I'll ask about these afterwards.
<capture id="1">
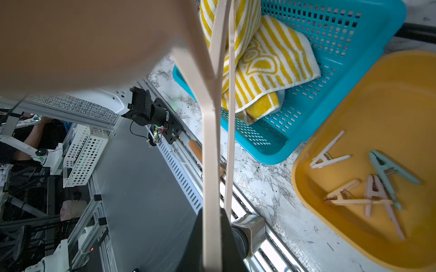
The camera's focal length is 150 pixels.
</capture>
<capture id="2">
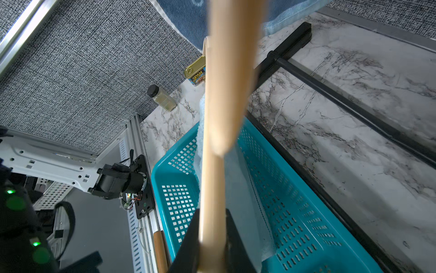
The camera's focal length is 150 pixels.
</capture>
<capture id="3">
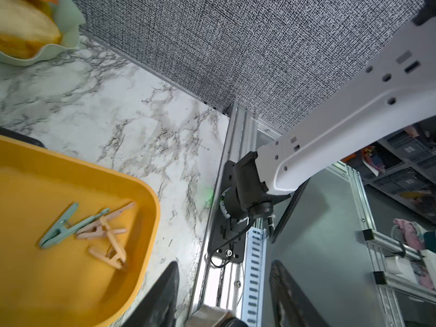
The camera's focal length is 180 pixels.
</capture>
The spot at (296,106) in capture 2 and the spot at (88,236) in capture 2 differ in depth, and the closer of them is the spot at (296,106) in capture 2.
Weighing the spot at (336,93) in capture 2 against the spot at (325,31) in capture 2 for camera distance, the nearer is the spot at (336,93) in capture 2.
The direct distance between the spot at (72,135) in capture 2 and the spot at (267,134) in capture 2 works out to 76.7 cm.
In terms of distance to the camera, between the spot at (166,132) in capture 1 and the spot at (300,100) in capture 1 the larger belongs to the spot at (166,132) in capture 1.
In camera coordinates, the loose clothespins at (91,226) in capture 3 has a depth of 25.2 cm.
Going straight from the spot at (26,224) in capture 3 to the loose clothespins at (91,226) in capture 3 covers 6.9 cm.
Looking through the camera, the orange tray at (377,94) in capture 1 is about 25.6 cm away.
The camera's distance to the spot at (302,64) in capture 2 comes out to 41.2 cm.
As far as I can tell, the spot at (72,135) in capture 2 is 63.9 cm from the camera.
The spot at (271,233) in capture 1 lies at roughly 29.8 cm from the camera.
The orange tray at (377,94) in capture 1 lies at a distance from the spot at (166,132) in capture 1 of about 51.4 cm.
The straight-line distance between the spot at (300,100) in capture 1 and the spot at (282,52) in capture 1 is 10.0 cm.
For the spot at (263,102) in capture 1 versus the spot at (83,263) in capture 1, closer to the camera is the spot at (263,102) in capture 1.
